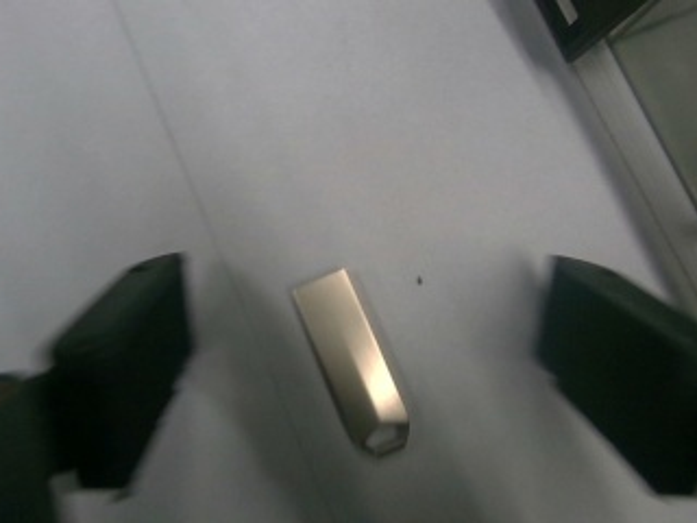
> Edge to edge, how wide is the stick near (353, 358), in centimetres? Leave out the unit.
1.3
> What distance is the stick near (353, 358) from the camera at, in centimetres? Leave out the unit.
10.0
